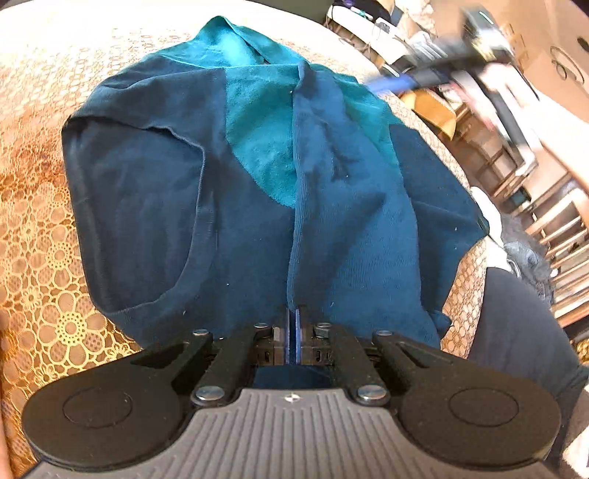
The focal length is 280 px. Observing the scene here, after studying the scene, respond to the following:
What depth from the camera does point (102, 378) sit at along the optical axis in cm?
5.1

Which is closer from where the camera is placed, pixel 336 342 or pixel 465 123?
pixel 336 342

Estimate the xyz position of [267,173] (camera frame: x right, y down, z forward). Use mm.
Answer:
(-20, -57, 213)

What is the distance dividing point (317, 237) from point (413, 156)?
1.009ft

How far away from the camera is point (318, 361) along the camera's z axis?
95 mm

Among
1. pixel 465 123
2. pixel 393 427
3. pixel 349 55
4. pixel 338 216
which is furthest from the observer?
pixel 465 123

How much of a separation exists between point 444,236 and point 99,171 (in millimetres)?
352

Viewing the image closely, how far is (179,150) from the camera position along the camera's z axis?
18.9 cm

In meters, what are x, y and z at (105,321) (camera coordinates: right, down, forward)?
(-0.097, 0.040, 0.115)

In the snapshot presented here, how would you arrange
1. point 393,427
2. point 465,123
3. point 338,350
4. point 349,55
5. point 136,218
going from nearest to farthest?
point 393,427, point 338,350, point 136,218, point 349,55, point 465,123

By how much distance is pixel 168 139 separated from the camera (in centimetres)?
18.9

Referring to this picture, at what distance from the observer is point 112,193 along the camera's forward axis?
5.69 inches

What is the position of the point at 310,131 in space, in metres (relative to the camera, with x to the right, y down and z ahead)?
(0.017, -0.108, 0.245)

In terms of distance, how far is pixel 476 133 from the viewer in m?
3.147

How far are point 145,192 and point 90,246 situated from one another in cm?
5.2

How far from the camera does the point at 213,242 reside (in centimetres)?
16.1

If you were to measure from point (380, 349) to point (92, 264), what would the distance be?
14.3 centimetres

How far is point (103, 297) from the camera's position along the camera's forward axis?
11.5 cm

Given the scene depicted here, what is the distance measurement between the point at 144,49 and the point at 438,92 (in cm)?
180.7

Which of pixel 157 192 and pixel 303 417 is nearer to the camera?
pixel 303 417

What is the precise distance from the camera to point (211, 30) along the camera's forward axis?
1.001 feet

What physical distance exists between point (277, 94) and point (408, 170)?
0.204 meters

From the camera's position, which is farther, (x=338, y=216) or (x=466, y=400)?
(x=338, y=216)
